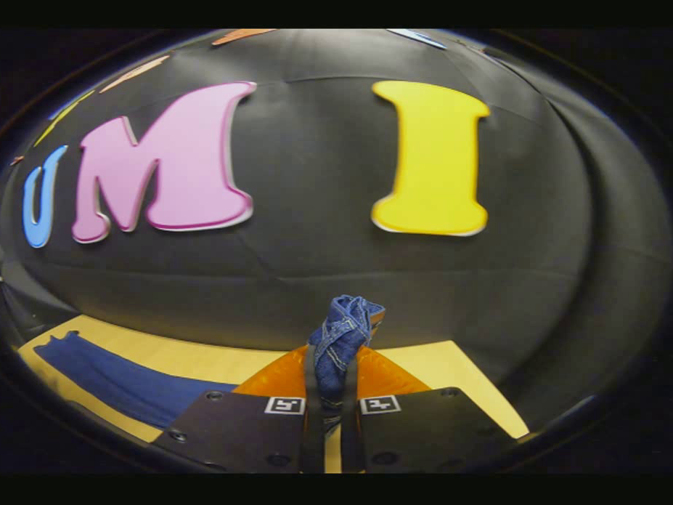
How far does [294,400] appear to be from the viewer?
0.212 ft

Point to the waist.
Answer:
(343, 332)

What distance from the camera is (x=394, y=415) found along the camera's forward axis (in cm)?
5.3

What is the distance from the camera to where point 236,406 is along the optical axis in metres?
0.054

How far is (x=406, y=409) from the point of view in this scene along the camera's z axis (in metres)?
0.056

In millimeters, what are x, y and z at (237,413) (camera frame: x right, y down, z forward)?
(-35, 64, 49)

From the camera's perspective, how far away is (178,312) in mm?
555

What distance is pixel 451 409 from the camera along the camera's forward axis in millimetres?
49

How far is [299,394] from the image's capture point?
0.074m

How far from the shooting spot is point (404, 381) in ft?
0.278
